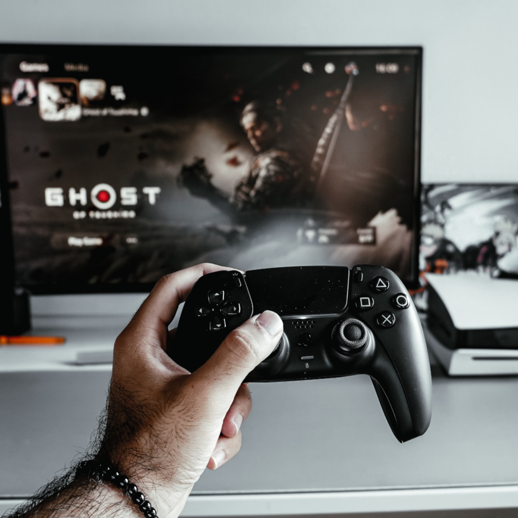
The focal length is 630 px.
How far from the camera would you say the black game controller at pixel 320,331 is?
From where the picture was taken, the black game controller at pixel 320,331 is about 42.3 centimetres away.
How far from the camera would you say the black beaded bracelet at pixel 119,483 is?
From where the picture was taken, the black beaded bracelet at pixel 119,483 is about 39.2 centimetres away.
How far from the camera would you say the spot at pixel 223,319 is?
From where the picture was taken, the spot at pixel 223,319 is about 41.3 centimetres away.
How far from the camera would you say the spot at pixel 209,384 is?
From where the picture was taken, the spot at pixel 209,384 is about 38.5 centimetres away.
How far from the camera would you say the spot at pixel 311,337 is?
From where the picture was taken, the spot at pixel 311,337 is about 42.0 centimetres away.
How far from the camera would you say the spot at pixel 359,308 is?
From where the picture was taken, the spot at pixel 359,308 is about 43.2 centimetres away.
